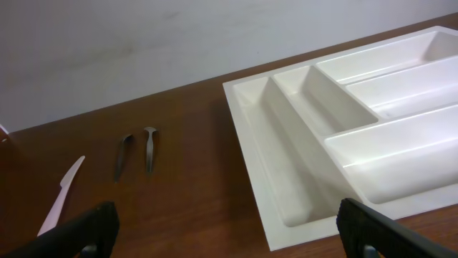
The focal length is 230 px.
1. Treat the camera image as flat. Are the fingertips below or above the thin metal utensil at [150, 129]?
below
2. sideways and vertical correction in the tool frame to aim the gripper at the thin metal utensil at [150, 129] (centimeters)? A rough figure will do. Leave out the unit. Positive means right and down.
-16, 14
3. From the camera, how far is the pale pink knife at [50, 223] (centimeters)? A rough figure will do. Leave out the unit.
33
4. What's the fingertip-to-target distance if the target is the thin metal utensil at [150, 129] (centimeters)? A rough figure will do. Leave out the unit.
41
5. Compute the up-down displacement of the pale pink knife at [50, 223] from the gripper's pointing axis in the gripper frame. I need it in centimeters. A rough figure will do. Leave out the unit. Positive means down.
19
